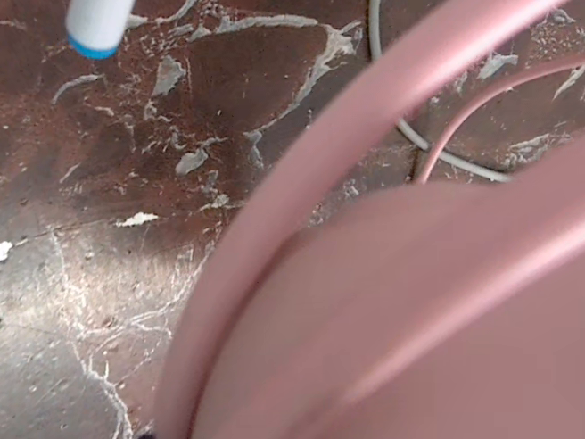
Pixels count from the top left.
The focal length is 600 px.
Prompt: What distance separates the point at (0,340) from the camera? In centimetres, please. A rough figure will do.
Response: 20cm

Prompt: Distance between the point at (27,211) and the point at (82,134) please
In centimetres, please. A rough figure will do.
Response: 3cm

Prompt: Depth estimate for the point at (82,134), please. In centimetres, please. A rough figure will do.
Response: 19cm

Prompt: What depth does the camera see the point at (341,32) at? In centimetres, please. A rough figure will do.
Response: 24cm

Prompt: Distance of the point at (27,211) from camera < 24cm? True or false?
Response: True

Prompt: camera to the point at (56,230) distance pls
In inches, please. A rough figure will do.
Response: 8in

